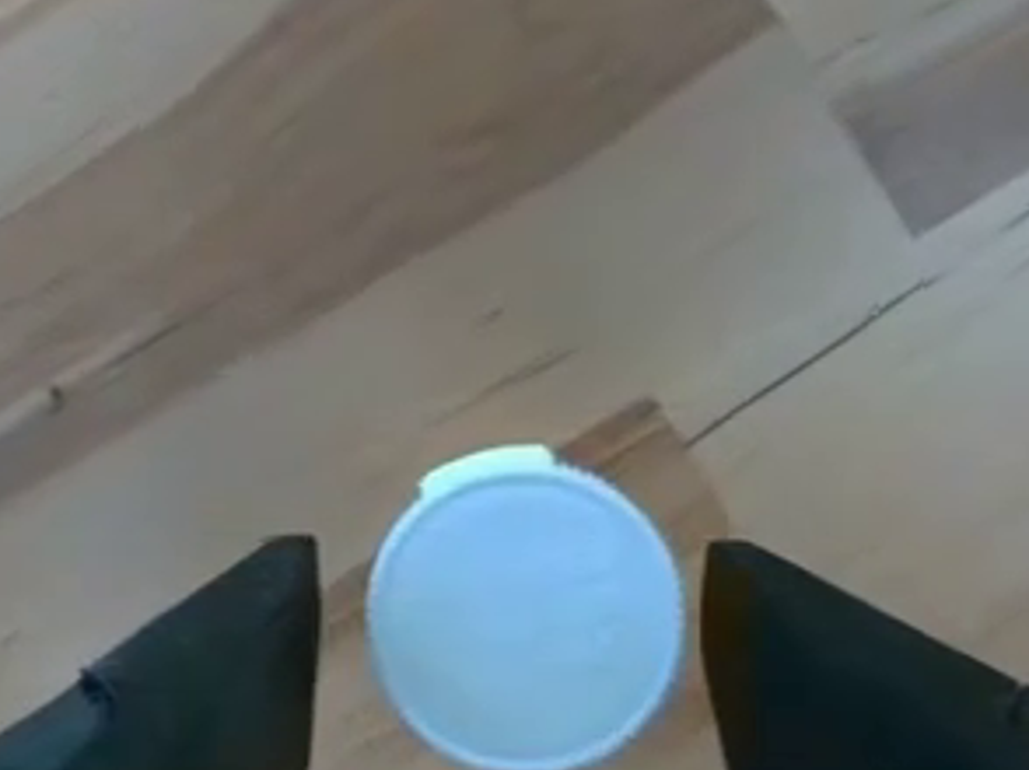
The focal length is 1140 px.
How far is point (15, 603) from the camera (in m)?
0.169
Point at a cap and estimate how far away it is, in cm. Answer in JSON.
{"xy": [526, 596], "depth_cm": 10.3}
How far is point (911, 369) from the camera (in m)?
0.161
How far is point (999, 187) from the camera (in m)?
0.160
